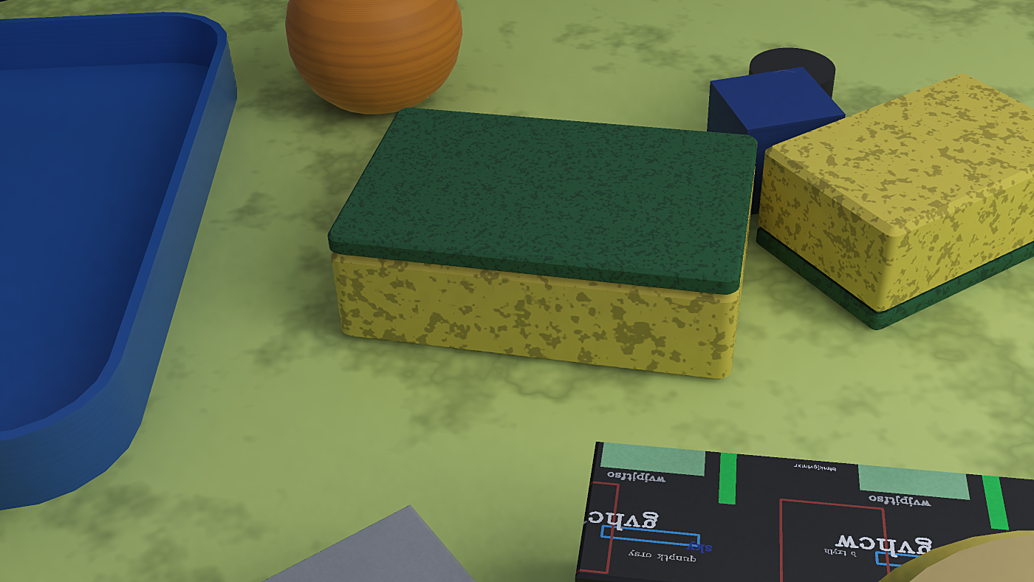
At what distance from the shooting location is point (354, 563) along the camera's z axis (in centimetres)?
27.1

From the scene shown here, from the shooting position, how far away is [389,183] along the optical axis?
0.371m

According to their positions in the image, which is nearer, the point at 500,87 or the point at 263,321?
the point at 263,321

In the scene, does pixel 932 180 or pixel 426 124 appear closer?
pixel 932 180

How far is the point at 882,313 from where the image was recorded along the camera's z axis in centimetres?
36.4

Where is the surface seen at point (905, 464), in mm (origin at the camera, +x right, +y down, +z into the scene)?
(100, 45, 325)

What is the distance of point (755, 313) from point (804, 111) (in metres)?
0.073

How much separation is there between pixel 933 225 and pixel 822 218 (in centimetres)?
3.2

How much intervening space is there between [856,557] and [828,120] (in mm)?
188

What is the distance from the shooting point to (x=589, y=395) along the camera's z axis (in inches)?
13.79

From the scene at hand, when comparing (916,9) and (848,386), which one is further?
(916,9)

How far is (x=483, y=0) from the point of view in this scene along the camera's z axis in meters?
0.552

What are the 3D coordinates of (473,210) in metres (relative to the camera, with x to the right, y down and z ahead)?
(-0.012, -0.023, 0.358)

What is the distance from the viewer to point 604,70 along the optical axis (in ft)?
1.634

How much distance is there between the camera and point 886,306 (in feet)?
1.186

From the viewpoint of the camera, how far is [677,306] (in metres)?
0.338

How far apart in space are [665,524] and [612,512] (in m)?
0.011
